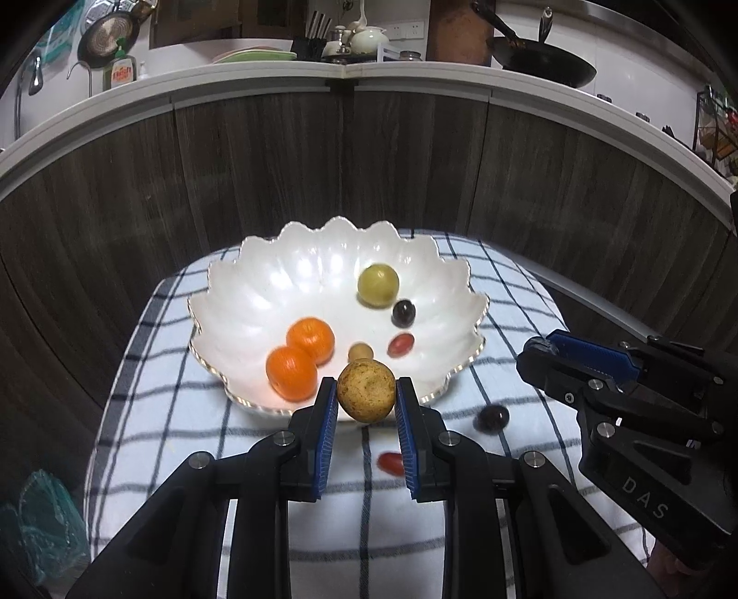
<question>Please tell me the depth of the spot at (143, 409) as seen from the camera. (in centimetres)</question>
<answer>20.3</answer>
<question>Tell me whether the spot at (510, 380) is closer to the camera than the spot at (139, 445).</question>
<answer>no</answer>
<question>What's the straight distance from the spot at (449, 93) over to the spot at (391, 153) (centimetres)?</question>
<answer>21.0</answer>
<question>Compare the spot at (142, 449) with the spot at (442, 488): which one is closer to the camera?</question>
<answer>spot at (442, 488)</answer>
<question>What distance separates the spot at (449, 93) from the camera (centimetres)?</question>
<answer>43.2</answer>
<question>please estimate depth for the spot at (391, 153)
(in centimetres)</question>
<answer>59.9</answer>
